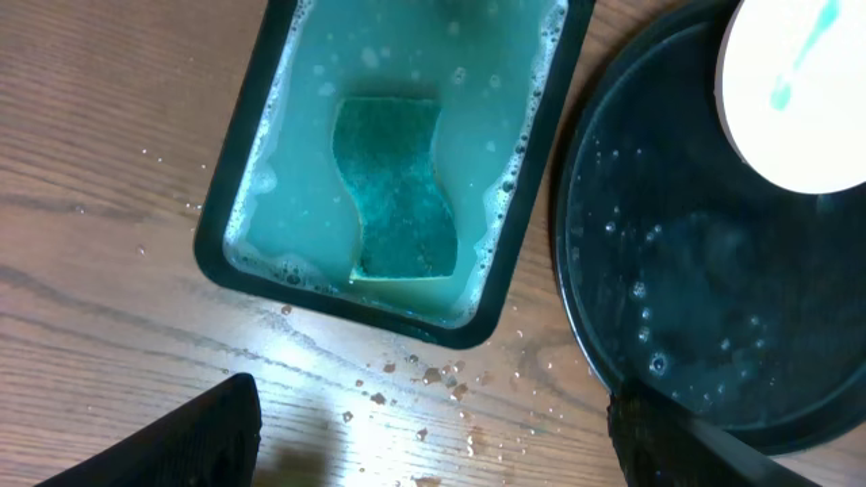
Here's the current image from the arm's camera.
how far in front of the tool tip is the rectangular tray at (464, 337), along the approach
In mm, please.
183mm
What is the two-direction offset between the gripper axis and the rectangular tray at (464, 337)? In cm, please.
2.1cm right, 12.6cm down
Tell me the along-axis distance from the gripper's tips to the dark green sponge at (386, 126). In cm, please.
23.0cm
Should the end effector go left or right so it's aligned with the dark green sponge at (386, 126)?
Left
